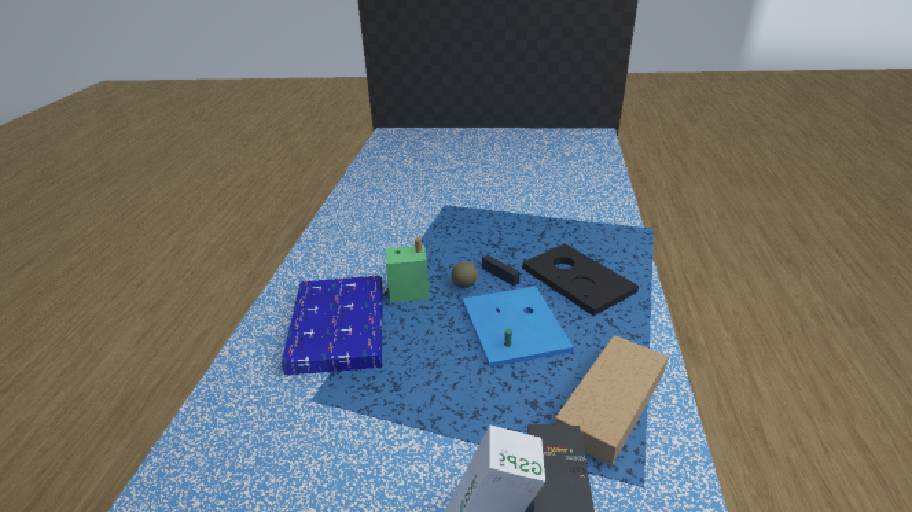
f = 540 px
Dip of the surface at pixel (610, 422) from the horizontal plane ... 0°
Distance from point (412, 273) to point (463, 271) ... 83 mm
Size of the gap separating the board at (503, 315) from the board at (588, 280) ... 24 mm
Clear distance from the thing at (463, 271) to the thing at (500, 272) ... 33 mm
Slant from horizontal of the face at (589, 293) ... 5°
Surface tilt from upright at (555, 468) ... 90°
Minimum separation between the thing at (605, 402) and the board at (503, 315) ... 43 mm
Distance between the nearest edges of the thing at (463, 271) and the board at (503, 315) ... 25 mm
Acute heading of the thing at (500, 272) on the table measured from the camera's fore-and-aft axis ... 42°
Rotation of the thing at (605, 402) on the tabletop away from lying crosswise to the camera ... 55°
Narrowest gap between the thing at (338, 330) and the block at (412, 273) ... 12 mm
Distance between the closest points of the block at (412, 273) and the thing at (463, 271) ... 39 mm
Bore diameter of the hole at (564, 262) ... 35 mm
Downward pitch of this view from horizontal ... 33°
